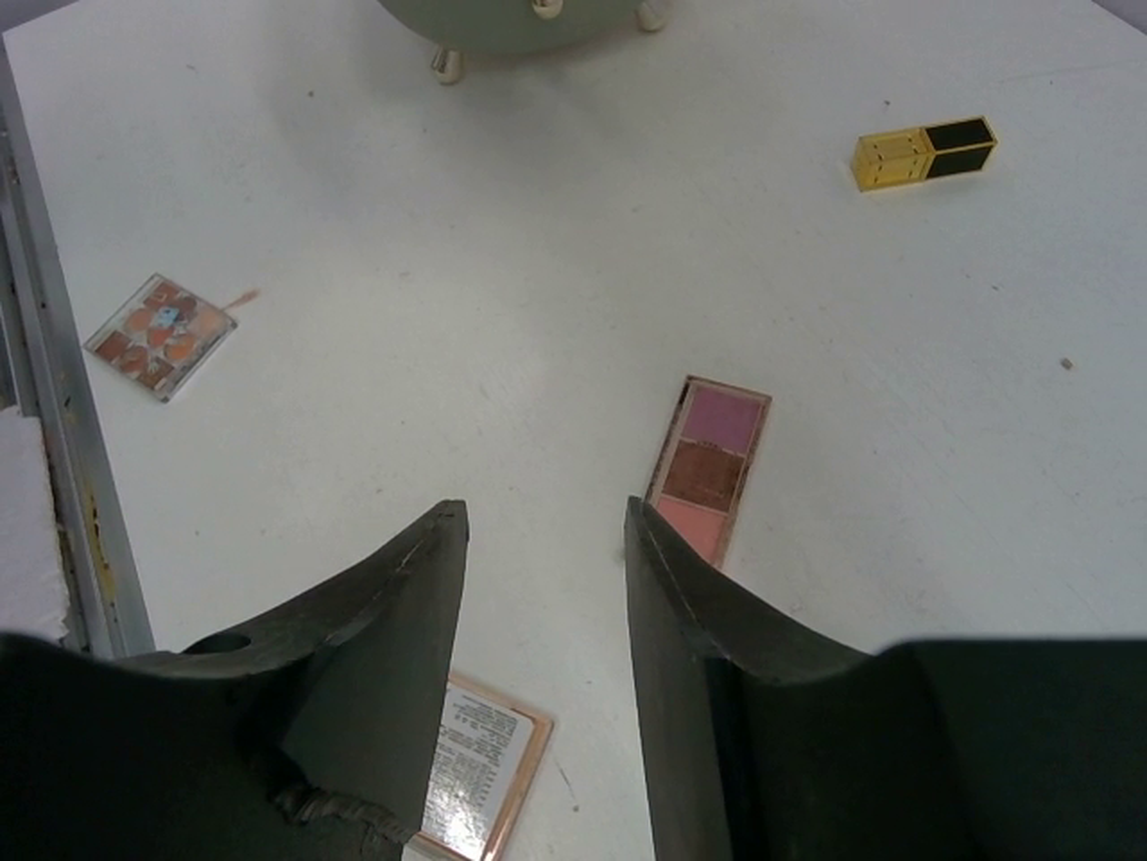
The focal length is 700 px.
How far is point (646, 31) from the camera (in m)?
0.507
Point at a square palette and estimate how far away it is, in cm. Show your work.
Pixel: (719, 420)
Opposite edges: (660, 456), (744, 481)
Size in the image = √((744 - 660)² + (481 - 456)²) = 88 px
Physical size ≈ 4.4 cm
Distance from the camera = focal length · physical size / size in the image = 700 · 4.4 / 88 = 35.0 cm
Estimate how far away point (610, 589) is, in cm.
34.0
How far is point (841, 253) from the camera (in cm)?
40.7
